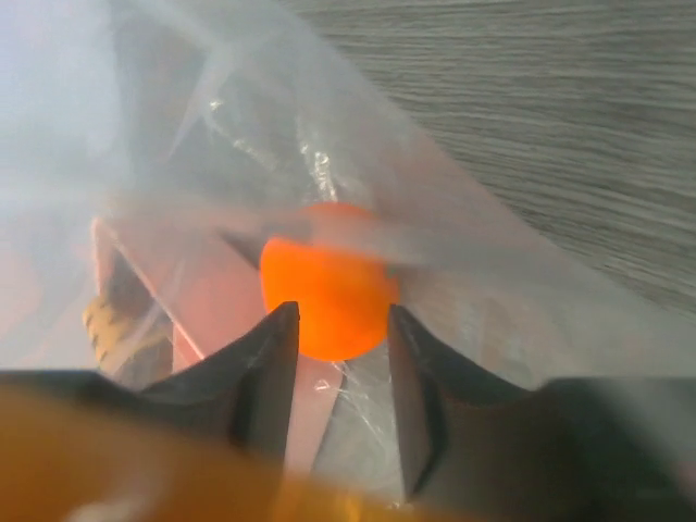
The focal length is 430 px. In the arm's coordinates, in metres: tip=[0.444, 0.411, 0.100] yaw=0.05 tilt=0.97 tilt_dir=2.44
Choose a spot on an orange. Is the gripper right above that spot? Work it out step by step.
Orange: pixel (326, 272)
Where the gripper would land: (460, 269)
Gap right in the picture ≈ -0.029 m
Gap up in the picture ≈ 0.004 m
Picture right, in the arm's axes = (cos(yaw), sin(yaw)) = (cos(0.05), sin(0.05)) = (0.999, 0.050)
Picture up, in the arm's axes = (-sin(yaw), cos(yaw)) = (-0.050, 0.999)
Move = gap right * picture right + gap up * picture up = -0.029 * (0.999, 0.050) + 0.004 * (-0.050, 0.999) = (-0.029, 0.003) m
Target = tip + move = (0.444, 0.411) + (-0.029, 0.003) = (0.415, 0.414) m
Distance to move = sqrt((-0.029)^2 + 0.003^2) = 0.029 m
Lined up (within 0.02 m)? 0.029 >= 0.02, so no
